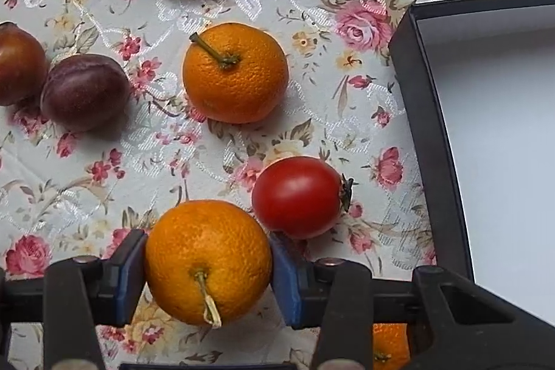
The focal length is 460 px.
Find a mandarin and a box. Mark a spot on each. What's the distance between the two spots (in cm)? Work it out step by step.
Mandarin: pixel (233, 67), depth ≈ 17.4 cm
Box: pixel (544, 106), depth ≈ 17.9 cm
Gap in the image plane ≈ 15.6 cm
Depth gap = 17.9 − 17.4 = 0.5 cm
Total distance = √(gap in the image plane² + depth gap²) = √(15.6² + 0.5²) = 15.6 cm
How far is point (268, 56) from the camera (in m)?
0.177
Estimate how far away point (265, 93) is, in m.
0.177
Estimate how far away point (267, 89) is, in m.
0.177
